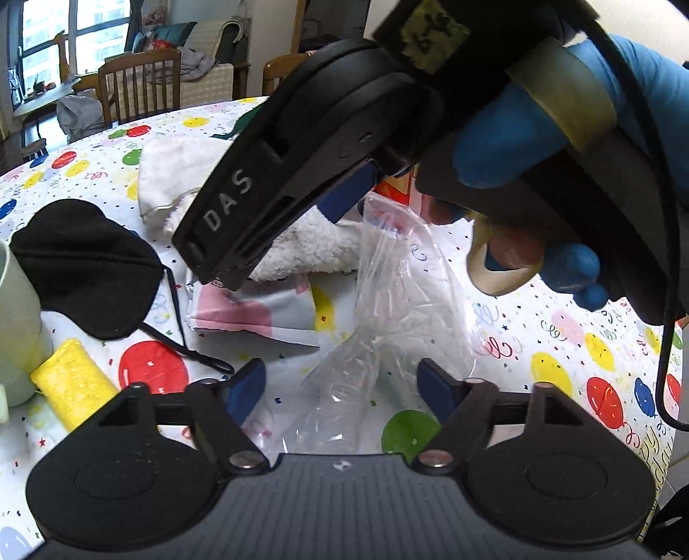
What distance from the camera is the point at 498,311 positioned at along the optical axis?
0.771 feet

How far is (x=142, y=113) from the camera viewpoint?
4.140ft

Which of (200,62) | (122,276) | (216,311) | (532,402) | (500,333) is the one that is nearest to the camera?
(532,402)

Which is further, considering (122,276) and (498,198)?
(122,276)

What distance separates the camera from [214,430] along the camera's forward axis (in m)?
0.069

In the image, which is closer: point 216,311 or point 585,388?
point 216,311

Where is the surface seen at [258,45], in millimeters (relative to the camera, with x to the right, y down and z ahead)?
(-521, -1513, 1558)

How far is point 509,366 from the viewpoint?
20.0cm

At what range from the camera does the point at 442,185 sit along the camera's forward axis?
4.53 inches

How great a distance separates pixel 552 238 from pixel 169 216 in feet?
0.752

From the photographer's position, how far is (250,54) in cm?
157.8

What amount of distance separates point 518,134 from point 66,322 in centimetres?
25.9

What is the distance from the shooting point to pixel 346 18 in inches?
106.57

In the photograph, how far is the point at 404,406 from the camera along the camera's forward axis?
0.171 m

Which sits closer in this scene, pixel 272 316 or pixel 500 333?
pixel 272 316

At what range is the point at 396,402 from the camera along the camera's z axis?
172 millimetres

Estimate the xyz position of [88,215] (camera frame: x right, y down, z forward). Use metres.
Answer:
(-0.191, -0.054, 0.184)

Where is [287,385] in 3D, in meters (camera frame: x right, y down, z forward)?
(-0.029, 0.054, 0.170)

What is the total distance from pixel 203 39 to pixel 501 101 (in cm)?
230.2

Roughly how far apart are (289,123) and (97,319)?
0.616 feet

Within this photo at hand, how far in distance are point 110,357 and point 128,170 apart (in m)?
0.251

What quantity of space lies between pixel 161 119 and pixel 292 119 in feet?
1.649

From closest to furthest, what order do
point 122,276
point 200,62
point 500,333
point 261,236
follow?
point 261,236, point 122,276, point 500,333, point 200,62
